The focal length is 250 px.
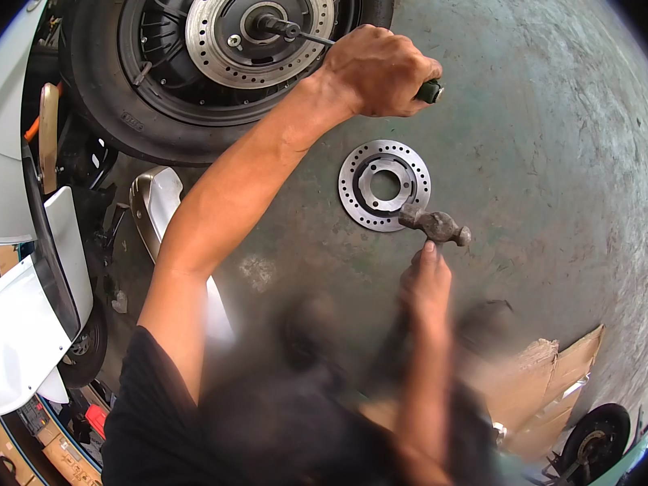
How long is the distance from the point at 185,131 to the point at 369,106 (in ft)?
0.792

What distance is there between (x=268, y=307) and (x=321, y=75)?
49.0 centimetres

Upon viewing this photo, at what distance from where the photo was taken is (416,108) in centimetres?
20.0

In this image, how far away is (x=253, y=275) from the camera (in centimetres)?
55.4

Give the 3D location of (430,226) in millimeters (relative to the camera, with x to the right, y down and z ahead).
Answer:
(152, -24, 334)

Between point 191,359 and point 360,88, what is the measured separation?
0.874 ft

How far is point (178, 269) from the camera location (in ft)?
0.668

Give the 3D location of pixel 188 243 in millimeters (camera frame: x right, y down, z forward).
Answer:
(-125, 0, 205)

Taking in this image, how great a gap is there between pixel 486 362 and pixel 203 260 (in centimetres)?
65.0

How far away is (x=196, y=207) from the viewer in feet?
0.666

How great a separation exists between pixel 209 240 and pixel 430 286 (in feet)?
0.905

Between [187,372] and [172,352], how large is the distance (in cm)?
2.0

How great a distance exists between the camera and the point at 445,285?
1.043 ft

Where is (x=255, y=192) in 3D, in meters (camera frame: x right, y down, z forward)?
(-0.062, -0.046, 0.217)

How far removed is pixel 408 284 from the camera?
35.3 cm

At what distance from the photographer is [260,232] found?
52.8cm

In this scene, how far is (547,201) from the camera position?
0.378 metres

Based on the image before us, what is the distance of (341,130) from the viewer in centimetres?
44.9
